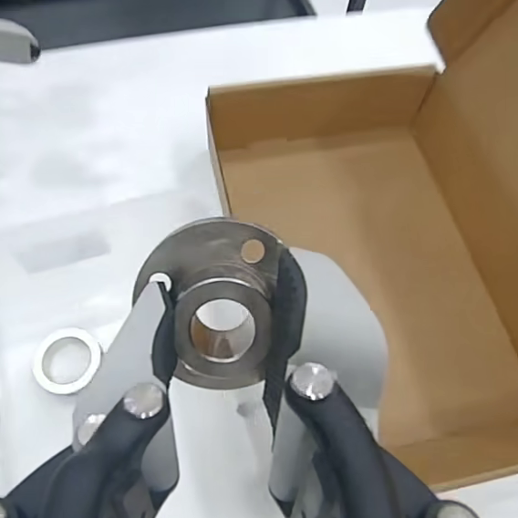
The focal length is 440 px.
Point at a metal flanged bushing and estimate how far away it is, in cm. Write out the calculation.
Pixel: (219, 267)
Edge pixels: (193, 384), (215, 219)
Apparent span = sqrt((215 - 193)**2 + (384 - 219)**2) = 166 px
True span ~ 4.9 cm
Depth = focal length * true span / apparent span = 440 * 4.9 / 166 = 13.0 cm
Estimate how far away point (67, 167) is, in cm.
39.1
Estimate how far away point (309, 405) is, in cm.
8.3
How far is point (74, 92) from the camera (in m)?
0.43
